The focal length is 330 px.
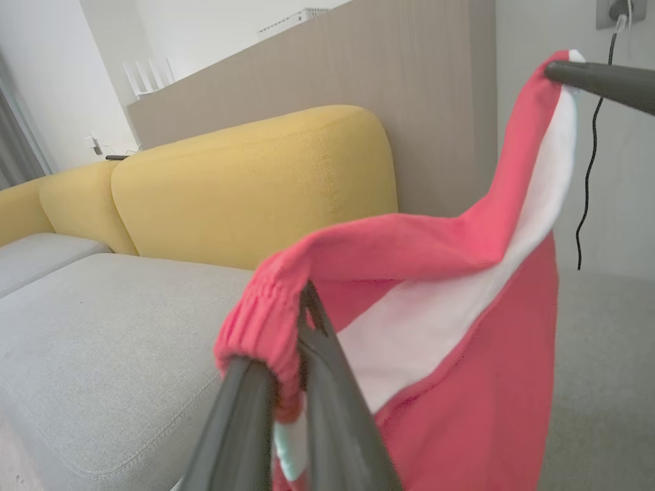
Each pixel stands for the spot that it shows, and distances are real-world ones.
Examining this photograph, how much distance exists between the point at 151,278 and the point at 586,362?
91.9 cm

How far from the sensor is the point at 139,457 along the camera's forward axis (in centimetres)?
42.2

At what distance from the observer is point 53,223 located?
1962 millimetres

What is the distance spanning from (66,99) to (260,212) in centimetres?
183.2

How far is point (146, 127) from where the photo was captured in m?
1.496

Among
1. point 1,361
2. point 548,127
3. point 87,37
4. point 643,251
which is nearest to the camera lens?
point 548,127

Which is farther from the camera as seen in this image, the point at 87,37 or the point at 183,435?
the point at 87,37

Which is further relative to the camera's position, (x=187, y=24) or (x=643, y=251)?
(x=187, y=24)

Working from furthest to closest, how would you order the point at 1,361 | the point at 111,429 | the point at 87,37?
the point at 87,37 → the point at 1,361 → the point at 111,429

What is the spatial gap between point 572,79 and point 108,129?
2.031 metres

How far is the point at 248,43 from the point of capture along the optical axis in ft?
4.197

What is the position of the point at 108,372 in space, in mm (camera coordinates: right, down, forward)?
(-387, 226, 535)

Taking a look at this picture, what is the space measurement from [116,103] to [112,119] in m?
0.131

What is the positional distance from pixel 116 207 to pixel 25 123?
78.16 inches

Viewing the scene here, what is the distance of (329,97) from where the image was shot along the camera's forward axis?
3.077 feet

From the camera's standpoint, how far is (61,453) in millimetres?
431

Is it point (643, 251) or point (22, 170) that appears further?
point (22, 170)

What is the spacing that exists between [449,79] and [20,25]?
2.437 m

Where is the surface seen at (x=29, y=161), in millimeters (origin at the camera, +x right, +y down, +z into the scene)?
(-2557, -734, 2560)

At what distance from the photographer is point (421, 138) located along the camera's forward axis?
2.812ft

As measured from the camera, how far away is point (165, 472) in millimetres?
443

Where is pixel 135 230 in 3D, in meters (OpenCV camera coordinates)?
(-0.798, -0.063, 1.306)

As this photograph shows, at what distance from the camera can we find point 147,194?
112.3 cm
